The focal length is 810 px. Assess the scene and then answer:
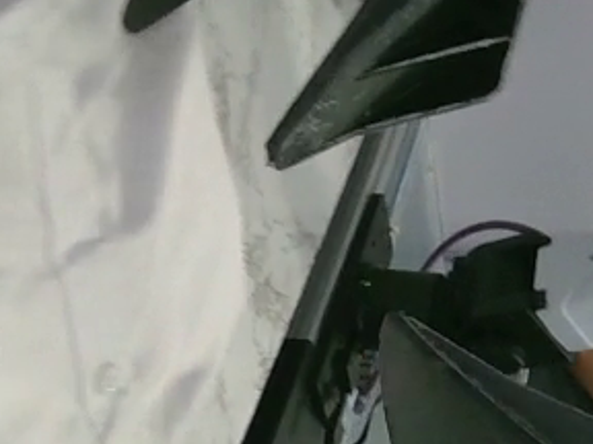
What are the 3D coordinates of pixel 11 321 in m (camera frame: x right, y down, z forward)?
(-0.093, 0.033, 0.254)

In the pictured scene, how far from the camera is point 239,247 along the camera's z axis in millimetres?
420

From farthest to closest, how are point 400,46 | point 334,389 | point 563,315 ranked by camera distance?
point 334,389, point 563,315, point 400,46

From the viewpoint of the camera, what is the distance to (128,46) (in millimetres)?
307

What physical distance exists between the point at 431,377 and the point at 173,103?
0.23 m

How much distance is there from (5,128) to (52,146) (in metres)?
0.02

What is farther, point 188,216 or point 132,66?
point 188,216

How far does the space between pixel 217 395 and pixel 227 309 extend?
0.04 m

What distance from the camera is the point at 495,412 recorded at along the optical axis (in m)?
0.10

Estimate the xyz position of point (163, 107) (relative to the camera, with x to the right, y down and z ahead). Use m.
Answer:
(-0.055, -0.047, 0.326)

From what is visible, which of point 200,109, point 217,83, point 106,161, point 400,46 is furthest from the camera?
point 217,83

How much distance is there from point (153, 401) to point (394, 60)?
0.609 feet

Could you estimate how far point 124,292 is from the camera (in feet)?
1.05

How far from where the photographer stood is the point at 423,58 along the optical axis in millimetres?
253

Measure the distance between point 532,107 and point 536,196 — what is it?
0.11m

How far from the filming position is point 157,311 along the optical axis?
34.7cm

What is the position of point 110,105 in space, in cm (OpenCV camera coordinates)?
(-7.1, -4.4, 30.0)

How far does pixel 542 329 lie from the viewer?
53.4 centimetres

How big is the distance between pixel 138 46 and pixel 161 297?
108 millimetres

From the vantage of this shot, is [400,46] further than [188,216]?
No

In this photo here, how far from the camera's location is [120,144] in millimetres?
308

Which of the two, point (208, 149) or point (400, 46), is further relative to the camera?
point (208, 149)

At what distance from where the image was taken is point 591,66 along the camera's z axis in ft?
2.56
